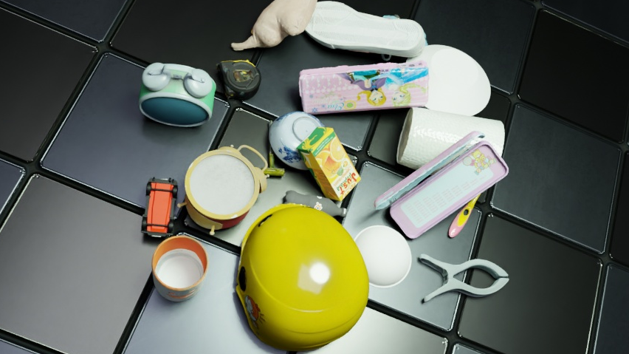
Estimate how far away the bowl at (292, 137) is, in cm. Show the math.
Edge pixels: (302, 111), (283, 163)
Actual size across the view ~ 9.7 cm
Size in pixels = sqrt((302 - 283)**2 + (163 - 111)**2) = 55 px
Focal length ~ 680 px
Distance = focal length * actual size / size in pixels = 680 * 9.7 / 55 = 119.9 cm
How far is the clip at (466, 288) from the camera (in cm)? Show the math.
Edge pixels: (418, 257), (508, 281)
Actual size across the view ~ 16.3 cm
Size in pixels = sqrt((508 - 418)**2 + (281 - 257)**2) = 93 px
Distance = focal length * actual size / size in pixels = 680 * 16.3 / 93 = 119.2 cm
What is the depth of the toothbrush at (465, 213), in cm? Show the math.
Edge pixels: (479, 194), (448, 237)
Actual size across the view ~ 9.6 cm
Size in pixels = sqrt((479 - 448)**2 + (237 - 194)**2) = 53 px
Distance = focal length * actual size / size in pixels = 680 * 9.6 / 53 = 123.2 cm
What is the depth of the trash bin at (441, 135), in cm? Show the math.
Edge pixels: (399, 134), (503, 151)
Actual size across the view ~ 18.8 cm
Size in pixels = sqrt((503 - 399)**2 + (151 - 134)**2) = 105 px
Distance = focal length * actual size / size in pixels = 680 * 18.8 / 105 = 121.8 cm
